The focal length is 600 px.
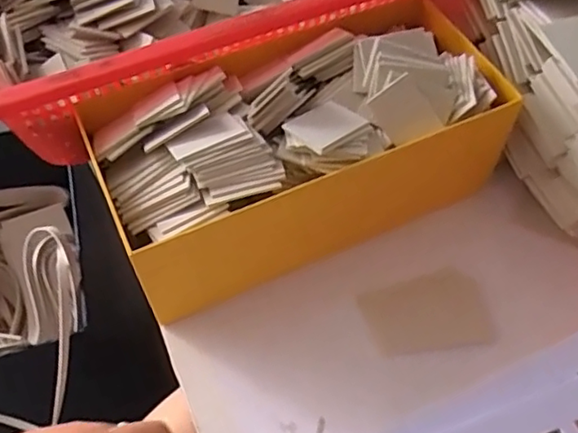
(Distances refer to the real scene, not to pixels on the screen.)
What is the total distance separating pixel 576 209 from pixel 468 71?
0.451 feet

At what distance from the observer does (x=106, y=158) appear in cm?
43.5

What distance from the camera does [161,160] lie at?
0.426 m

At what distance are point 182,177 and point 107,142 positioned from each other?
6.8 centimetres

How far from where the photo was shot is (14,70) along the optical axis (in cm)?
48.2

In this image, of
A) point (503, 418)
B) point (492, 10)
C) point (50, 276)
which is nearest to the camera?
point (503, 418)

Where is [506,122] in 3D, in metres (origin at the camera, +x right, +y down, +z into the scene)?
(0.168, -0.073, 0.465)

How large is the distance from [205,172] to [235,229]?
0.148 ft

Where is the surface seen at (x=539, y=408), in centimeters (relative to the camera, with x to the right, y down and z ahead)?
(15.8, 12.1, 38.3)

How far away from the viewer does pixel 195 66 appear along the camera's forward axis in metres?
0.467

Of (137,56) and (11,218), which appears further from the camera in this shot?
(11,218)

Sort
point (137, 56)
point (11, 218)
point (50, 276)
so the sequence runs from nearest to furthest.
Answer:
point (137, 56), point (50, 276), point (11, 218)

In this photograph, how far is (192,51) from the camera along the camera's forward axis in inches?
17.59

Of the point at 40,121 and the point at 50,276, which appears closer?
the point at 40,121

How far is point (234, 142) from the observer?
16.51 inches

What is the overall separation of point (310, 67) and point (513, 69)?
165mm

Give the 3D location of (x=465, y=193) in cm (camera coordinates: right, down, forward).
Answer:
(15.4, -2.0, 52.8)

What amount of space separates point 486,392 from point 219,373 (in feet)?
0.650

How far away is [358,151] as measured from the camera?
425mm

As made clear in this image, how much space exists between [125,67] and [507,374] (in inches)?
13.36

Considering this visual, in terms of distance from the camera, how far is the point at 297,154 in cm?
42.6

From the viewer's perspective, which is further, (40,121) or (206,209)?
(40,121)

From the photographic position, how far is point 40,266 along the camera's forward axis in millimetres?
763
